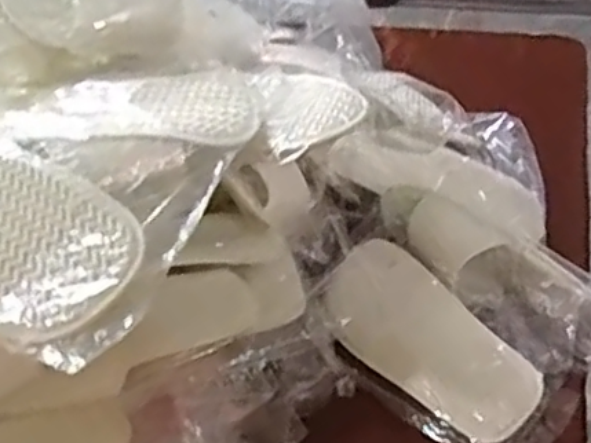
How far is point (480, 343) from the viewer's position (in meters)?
0.685

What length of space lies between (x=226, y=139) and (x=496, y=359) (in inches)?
11.56

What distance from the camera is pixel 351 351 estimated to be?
726mm

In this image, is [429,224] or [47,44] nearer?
[47,44]

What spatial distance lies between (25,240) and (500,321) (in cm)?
40.1

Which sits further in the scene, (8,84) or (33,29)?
(8,84)

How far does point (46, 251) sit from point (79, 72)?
0.218 m

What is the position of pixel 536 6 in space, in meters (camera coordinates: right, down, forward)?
(0.777, -0.694, 2.646)

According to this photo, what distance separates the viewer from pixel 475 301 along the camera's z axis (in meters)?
0.718

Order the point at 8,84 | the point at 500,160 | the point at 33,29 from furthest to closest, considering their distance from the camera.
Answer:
1. the point at 500,160
2. the point at 8,84
3. the point at 33,29

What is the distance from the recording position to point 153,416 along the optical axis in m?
0.664

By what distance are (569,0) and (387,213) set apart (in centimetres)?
211.0

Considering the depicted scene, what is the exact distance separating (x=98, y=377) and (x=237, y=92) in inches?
9.41

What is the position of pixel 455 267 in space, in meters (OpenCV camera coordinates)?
(0.142, 0.041, 0.723)

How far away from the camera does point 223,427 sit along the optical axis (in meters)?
0.640

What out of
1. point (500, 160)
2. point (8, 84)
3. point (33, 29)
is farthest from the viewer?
point (500, 160)

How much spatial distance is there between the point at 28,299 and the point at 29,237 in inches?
1.80

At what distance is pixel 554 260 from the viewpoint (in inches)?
27.97

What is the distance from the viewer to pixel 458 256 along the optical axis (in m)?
0.726

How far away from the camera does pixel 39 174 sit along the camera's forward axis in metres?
0.528

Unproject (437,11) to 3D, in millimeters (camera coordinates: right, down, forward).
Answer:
(462, -684, 2676)

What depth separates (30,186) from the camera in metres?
0.527
